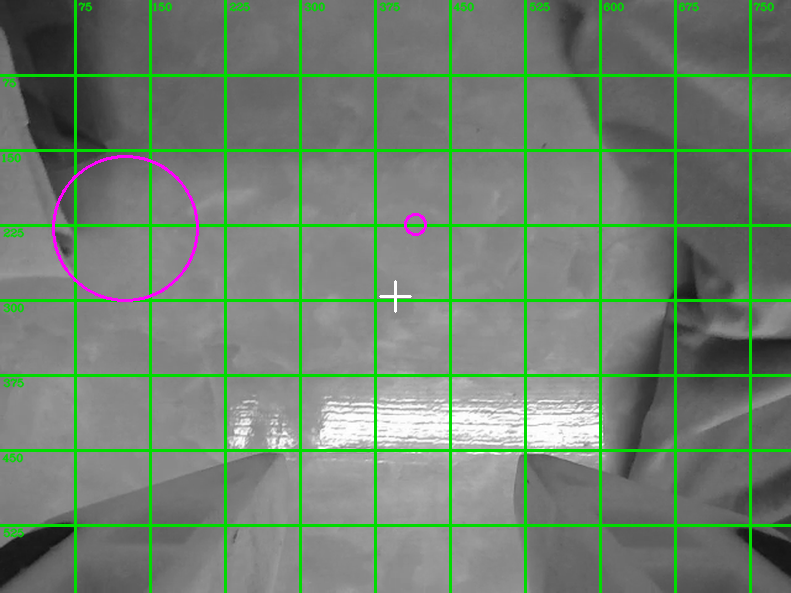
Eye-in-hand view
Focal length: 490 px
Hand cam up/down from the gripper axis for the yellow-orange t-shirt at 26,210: Up
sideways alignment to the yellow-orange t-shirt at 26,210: Left 121 mm
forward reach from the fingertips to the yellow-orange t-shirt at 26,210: 77 mm
